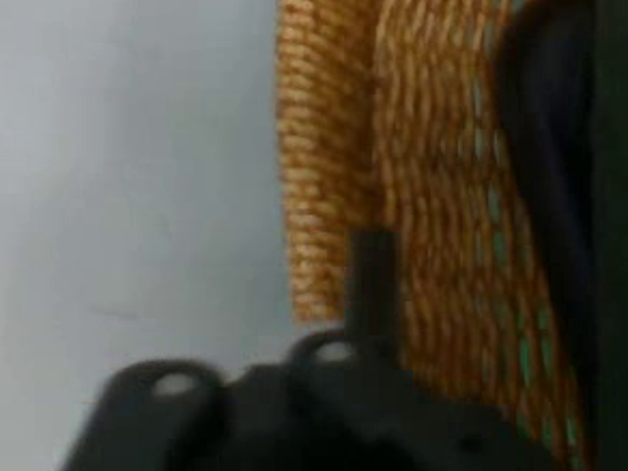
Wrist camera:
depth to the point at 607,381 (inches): 7.8
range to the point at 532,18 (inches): 9.4
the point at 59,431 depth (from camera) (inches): 11.5
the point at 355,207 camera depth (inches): 8.7
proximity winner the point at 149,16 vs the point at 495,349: point at 495,349
